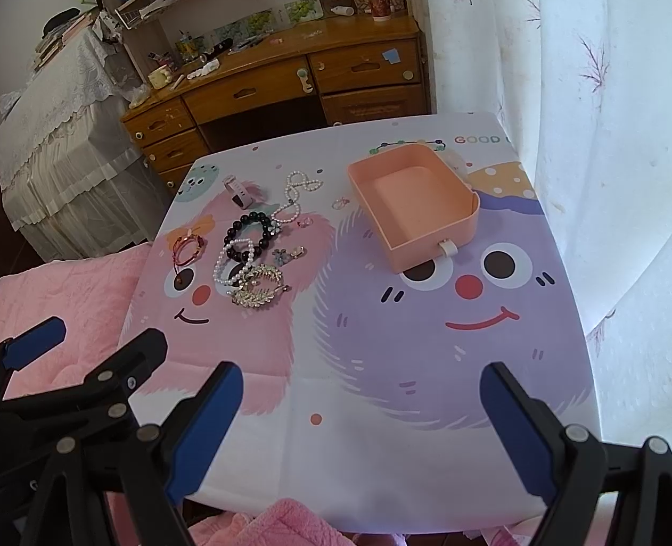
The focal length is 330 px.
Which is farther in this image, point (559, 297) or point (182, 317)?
point (182, 317)

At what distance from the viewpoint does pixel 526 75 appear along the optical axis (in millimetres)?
343

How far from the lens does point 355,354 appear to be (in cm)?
34.7

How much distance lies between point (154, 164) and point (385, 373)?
1382 millimetres

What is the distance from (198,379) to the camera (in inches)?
14.86

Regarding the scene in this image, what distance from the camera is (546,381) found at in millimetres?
271

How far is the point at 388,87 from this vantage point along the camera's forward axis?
902 millimetres

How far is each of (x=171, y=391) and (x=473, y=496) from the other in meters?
0.380

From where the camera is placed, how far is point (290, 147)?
1.992ft

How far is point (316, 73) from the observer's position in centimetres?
88.4

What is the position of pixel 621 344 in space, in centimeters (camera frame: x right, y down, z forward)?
(25.1, 6.4, 20.1)

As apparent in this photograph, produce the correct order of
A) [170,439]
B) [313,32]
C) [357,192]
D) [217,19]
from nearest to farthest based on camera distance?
[170,439]
[357,192]
[313,32]
[217,19]

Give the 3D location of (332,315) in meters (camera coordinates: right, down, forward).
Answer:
(-0.004, 0.050, 0.380)

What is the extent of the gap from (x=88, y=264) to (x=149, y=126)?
0.603 m

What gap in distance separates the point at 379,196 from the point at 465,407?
0.309 m

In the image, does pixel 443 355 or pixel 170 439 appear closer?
pixel 170 439

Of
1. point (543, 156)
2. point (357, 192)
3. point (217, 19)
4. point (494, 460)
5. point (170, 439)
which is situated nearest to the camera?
point (170, 439)

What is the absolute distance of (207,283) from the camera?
0.462 metres

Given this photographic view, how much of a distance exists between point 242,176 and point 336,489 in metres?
0.540

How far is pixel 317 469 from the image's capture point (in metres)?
0.288

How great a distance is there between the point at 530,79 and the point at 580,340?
14.26 inches

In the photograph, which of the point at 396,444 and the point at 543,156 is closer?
the point at 396,444

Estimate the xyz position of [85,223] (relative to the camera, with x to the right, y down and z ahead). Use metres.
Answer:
(-1.383, -0.271, 1.388)
